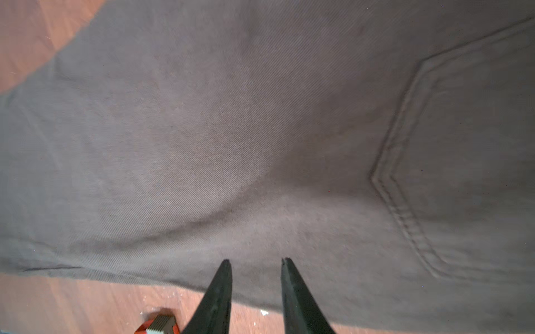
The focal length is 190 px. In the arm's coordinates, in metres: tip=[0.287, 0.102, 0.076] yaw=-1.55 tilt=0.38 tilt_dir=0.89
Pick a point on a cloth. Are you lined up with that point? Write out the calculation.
Cloth: pixel (253, 132)
Spot straight below the gripper: (276, 218)
Error right in the image ≈ -0.020 m
Error up in the image ≈ 0.060 m
Image right, in the arm's axes = (cos(yaw), sin(yaw)) = (cos(-1.55), sin(-1.55)) = (0.021, -1.000)
Image up, in the arm's axes = (-sin(yaw), cos(yaw)) = (1.000, 0.021)
Move = error right × image right + error up × image up = -0.020 × (0.021, -1.000) + 0.060 × (1.000, 0.021) = (0.060, 0.021) m
Goal = tip + move = (0.287, 0.102) + (0.060, 0.021) = (0.347, 0.123) m
Distance to move = √(0.060² + 0.021²) = 0.064 m
Lined up (within 0.02 m)? 0.064 ≥ 0.02, so no
